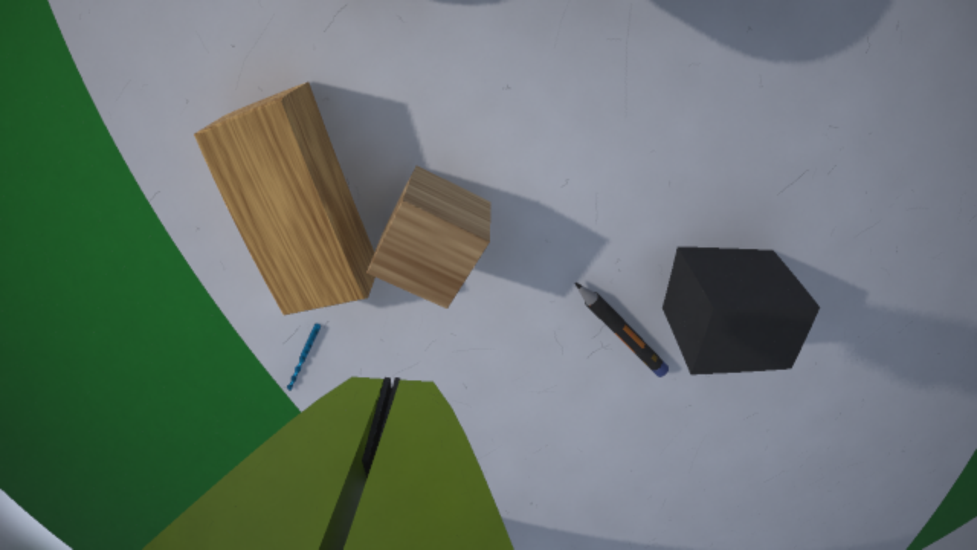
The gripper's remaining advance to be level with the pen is 13.1 cm.
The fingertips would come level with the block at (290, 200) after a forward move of 10.2 cm.
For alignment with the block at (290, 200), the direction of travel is left.
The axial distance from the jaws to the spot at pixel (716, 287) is 10.2 cm.
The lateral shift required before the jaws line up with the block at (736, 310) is 13.1 cm to the right.
